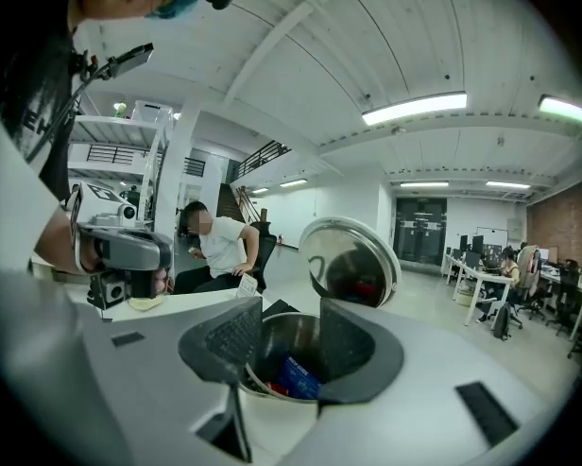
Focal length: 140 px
1. Depth to point [393, 238], please. Report lengths in m. Roughly is fine. Answer in JSON.
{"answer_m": 4.4}
2. Point [303, 189] and point [193, 185]: which is further from the camera? Answer in JSON.
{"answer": "point [193, 185]"}
3. point [330, 196] vs point [187, 155], which is further away
Answer in JSON.
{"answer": "point [187, 155]"}
4. is point [344, 180] closer than 5.3 m to the camera
Answer in JSON.
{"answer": true}
5. From this vantage point, how far off is point [262, 161] (m)? Roughly is fine. Answer in JSON.
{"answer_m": 5.2}
6. From point [330, 196], how far is point [262, 161] (m)? Roughly is fine. Answer in JSON.
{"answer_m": 3.1}
